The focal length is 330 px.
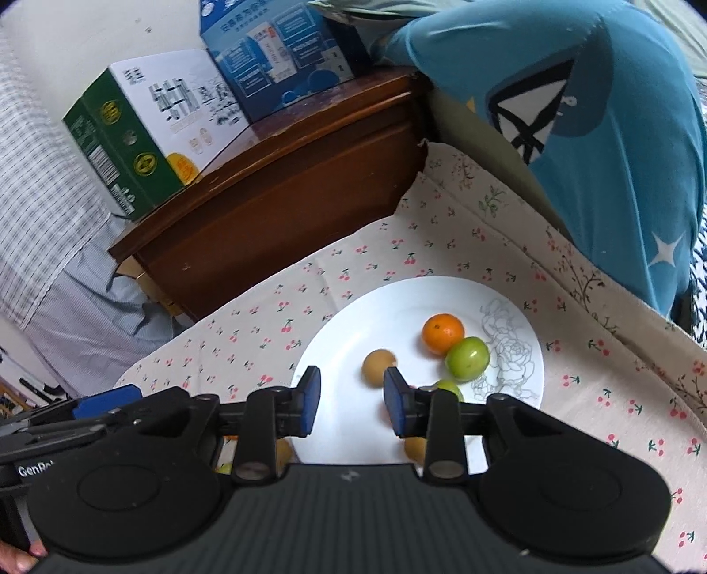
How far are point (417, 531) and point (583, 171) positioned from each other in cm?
18.2

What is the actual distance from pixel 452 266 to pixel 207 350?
1.023 ft

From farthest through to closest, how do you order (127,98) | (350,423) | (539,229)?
(127,98), (350,423), (539,229)

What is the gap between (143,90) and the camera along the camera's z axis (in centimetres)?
29.4

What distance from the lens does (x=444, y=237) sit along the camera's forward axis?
13.59 inches

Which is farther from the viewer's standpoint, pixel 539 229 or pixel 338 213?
pixel 338 213

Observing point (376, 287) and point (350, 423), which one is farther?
point (376, 287)

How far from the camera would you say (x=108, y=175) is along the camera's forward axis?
12.98 inches

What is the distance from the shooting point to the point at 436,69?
0.825ft

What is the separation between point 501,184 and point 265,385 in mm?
288

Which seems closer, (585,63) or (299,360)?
(585,63)

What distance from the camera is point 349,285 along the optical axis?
0.367 metres

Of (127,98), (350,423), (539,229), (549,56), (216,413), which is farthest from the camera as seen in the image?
(127,98)

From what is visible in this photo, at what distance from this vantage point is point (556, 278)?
0.704 feet

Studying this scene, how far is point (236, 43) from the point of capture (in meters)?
0.441

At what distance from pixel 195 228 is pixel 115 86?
22.9 cm

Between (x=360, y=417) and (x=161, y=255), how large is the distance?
37.2 centimetres

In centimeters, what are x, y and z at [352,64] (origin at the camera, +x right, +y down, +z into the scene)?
(0.4, -38.4, 44.7)

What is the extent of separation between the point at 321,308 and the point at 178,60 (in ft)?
1.521

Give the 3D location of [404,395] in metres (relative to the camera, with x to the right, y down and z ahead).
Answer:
(0.018, 0.033, 0.106)

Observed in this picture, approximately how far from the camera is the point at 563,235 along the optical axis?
0.185m

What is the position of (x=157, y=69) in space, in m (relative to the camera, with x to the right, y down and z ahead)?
(-0.270, -0.320, 0.321)

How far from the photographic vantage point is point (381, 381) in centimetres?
24.4
